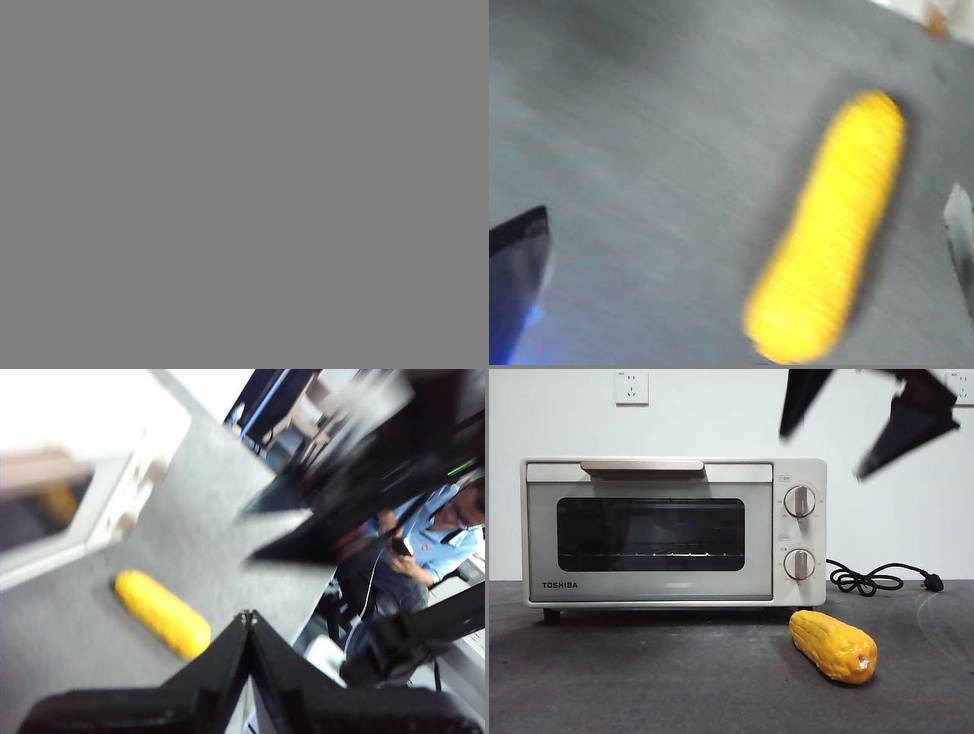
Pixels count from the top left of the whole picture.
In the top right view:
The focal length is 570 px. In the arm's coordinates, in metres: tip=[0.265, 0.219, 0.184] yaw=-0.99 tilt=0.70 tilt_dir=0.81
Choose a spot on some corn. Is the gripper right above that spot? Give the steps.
Corn: at (829, 230)
Going straight down, the gripper lands at: (810, 260)
Offset right in the picture ~ 0.009 m
Offset up in the picture ~ 0.013 m
Picture right, in the arm's axes = (cos(yaw), sin(yaw)) = (cos(-0.99), sin(-0.99)) = (0.549, -0.836)
Picture up, in the arm's axes = (-sin(yaw), cos(yaw)) = (0.836, 0.549)
Move = offset right * picture right + offset up * picture up = 0.009 * (0.549, -0.836) + 0.013 * (0.836, 0.549) = (0.016, 0.000) m
New position = tip + move = (0.265, 0.219) + (0.016, 0.000) = (0.281, 0.219) m
Length of the move = sqrt(0.016**2 + 0.000**2) = 0.016 m
Lined up (within 0.02 m)? 0.016 < 0.02, so yes
